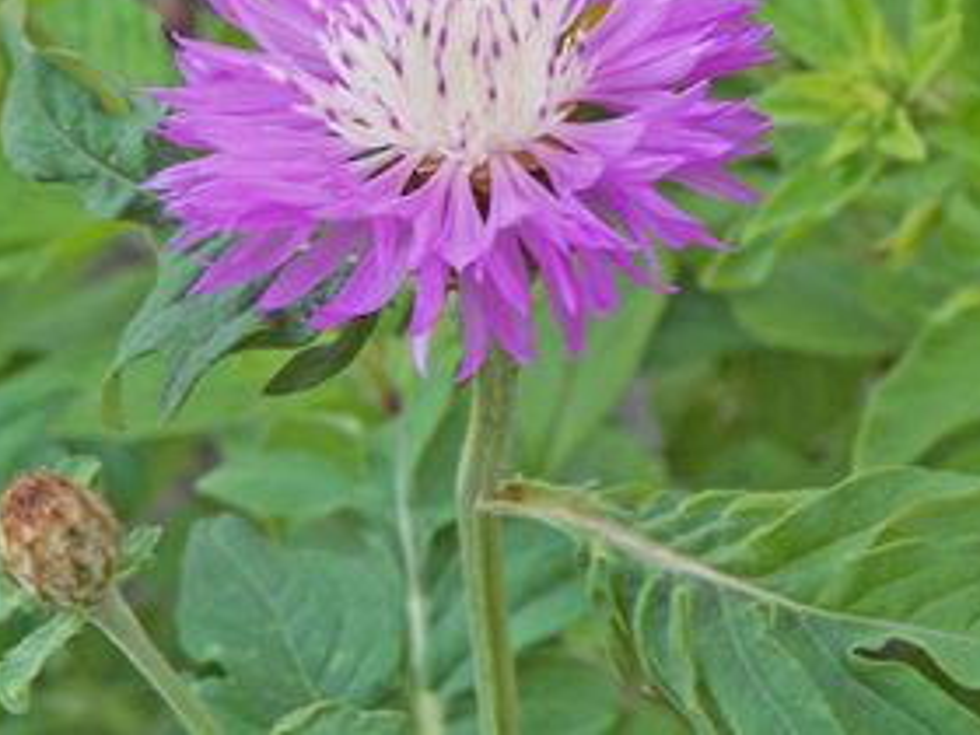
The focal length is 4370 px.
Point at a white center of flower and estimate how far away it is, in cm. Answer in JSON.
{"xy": [456, 57], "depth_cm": 40.3}
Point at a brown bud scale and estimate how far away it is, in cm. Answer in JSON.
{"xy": [57, 540], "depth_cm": 39.2}
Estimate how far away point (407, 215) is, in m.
0.391
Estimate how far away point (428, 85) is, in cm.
40.3
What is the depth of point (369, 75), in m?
0.405
